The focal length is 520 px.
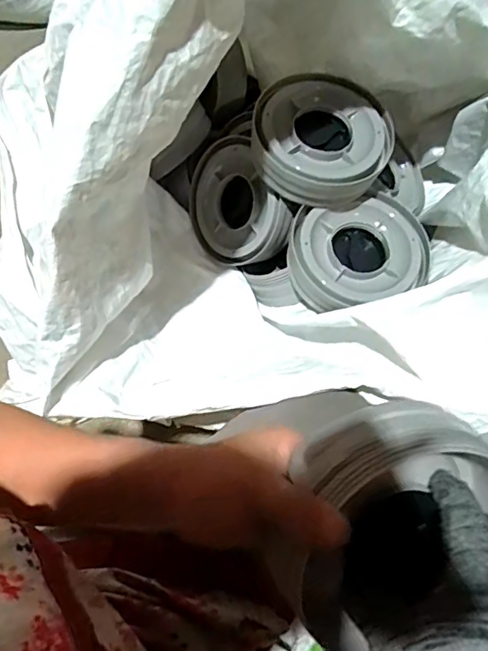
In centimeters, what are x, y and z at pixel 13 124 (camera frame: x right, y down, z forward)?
(-31.1, -27.2, 69.7)

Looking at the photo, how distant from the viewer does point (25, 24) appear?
1.393 metres

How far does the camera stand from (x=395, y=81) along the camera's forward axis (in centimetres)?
61.7

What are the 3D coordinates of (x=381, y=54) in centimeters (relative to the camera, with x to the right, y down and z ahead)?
(14.4, -28.4, 54.1)

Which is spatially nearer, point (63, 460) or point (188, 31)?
point (63, 460)

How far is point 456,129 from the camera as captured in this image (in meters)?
0.645

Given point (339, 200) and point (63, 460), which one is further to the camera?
point (339, 200)

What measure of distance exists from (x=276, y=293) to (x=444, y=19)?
33.9 centimetres

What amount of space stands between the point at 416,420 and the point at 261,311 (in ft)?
1.379

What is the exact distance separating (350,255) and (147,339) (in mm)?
266

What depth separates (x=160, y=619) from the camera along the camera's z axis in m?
0.387

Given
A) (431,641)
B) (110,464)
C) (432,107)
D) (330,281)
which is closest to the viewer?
(431,641)

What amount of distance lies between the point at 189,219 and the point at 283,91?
0.218 m

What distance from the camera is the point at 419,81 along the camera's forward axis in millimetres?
617

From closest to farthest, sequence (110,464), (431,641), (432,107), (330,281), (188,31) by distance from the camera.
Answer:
(431,641) < (110,464) < (188,31) < (330,281) < (432,107)

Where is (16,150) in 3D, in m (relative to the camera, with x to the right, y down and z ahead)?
(-0.306, -0.235, 0.694)

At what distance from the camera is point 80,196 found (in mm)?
389

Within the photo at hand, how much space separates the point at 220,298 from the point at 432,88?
37.5 cm

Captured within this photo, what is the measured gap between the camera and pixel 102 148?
37.3 cm

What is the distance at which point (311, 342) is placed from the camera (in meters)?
0.705

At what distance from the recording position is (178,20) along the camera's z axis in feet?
1.128

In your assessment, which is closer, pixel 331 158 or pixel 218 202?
pixel 331 158

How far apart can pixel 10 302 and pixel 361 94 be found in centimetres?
51.8
